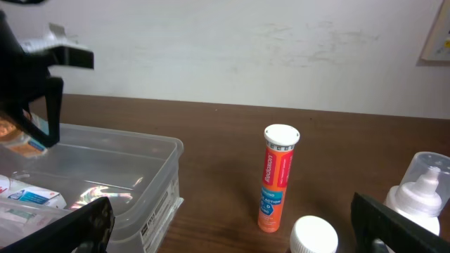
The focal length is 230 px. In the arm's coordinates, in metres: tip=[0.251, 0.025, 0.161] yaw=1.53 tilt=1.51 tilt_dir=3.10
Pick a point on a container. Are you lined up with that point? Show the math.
Container: pixel (282, 135)
Spot straight below the gripper: below the image
Gap right in the image ≈ 0.056 m
Gap up in the image ≈ 0.122 m
Image right, in the arm's axes = (cos(yaw), sin(yaw)) = (cos(1.53), sin(1.53)) = (0.041, 0.999)
Image up, in the arm's axes = (-sin(yaw), cos(yaw)) = (-0.999, 0.041)
Move = gap right · image right + gap up · image up = 0.056 · (0.041, 0.999) + 0.122 · (-0.999, 0.041) = (-0.120, 0.061) m
Goal = tip + move = (0.251, 0.025) + (-0.120, 0.061) = (0.131, 0.086) m
Distance to move = √((-0.120)² + 0.061²) = 0.135 m
Lined up (within 0.02 m)? 0.135 ≥ 0.02, so no
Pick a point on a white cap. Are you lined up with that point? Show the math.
White cap: pixel (313, 235)
Spot straight below the gripper: below the image
Gap right in the image ≈ 0.060 m
Gap up in the image ≈ 0.031 m
Image right, in the arm's axes = (cos(yaw), sin(yaw)) = (cos(1.53), sin(1.53)) = (0.041, 0.999)
Image up, in the arm's axes = (-sin(yaw), cos(yaw)) = (-0.999, 0.041)
Move = gap right · image right + gap up · image up = 0.060 · (0.041, 0.999) + 0.031 · (-0.999, 0.041) = (-0.029, 0.061) m
Goal = tip + move = (0.251, 0.025) + (-0.029, 0.061) = (0.222, 0.086) m
Distance to move = √((-0.029)² + 0.061²) = 0.068 m
Lined up (within 0.02 m)? 0.068 ≥ 0.02, so no
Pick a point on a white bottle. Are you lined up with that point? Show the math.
White bottle: pixel (418, 197)
Spot straight below the gripper: below the image
Gap right in the image ≈ 0.155 m
Gap up in the image ≈ 0.065 m
Image right, in the arm's axes = (cos(yaw), sin(yaw)) = (cos(1.53), sin(1.53)) = (0.041, 0.999)
Image up, in the arm's axes = (-sin(yaw), cos(yaw)) = (-0.999, 0.041)
Move = gap right · image right + gap up · image up = 0.155 · (0.041, 0.999) + 0.065 · (-0.999, 0.041) = (-0.059, 0.158) m
Goal = tip + move = (0.251, 0.025) + (-0.059, 0.158) = (0.192, 0.183) m
Distance to move = √((-0.059)² + 0.158²) = 0.169 m
Lined up (within 0.02 m)? 0.169 ≥ 0.02, so no
